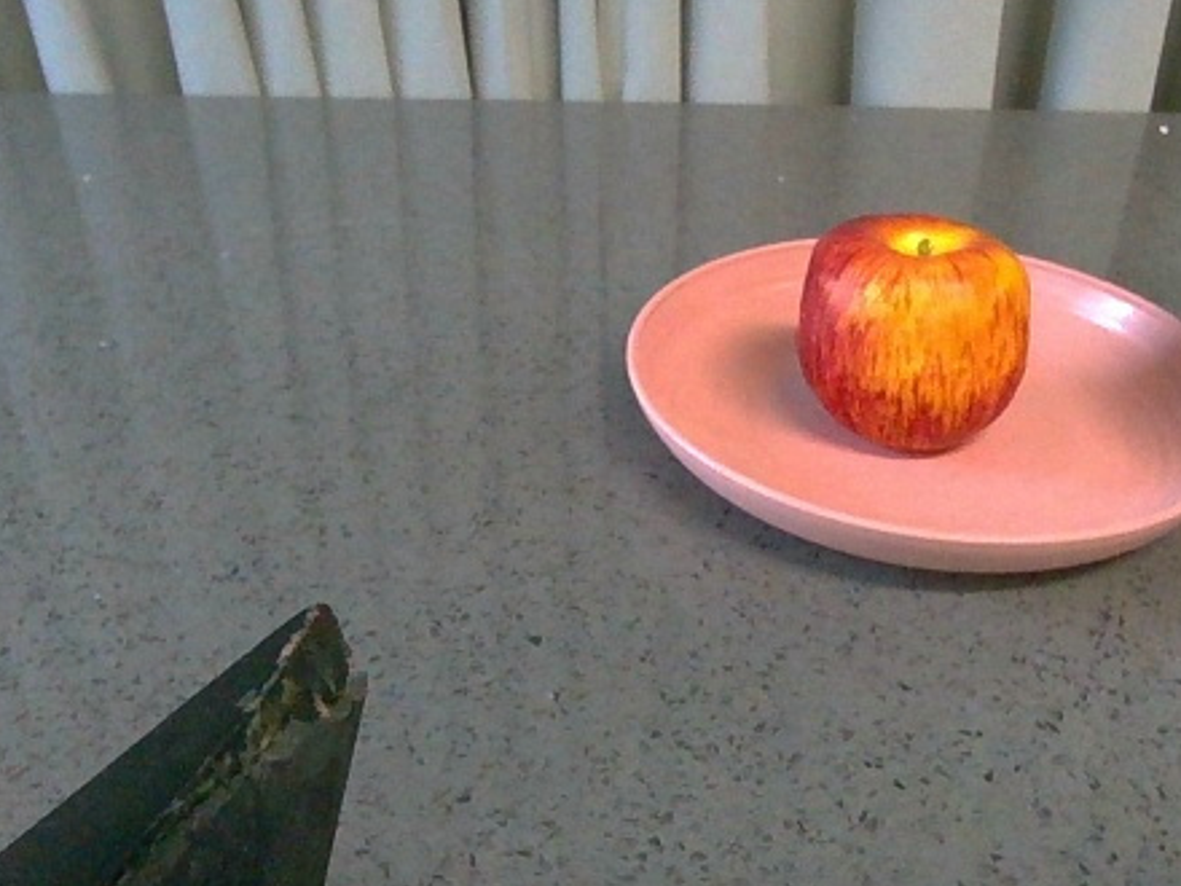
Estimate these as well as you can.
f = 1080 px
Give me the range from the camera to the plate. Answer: approx. 32.9 cm
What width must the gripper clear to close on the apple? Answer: approx. 6.6 cm
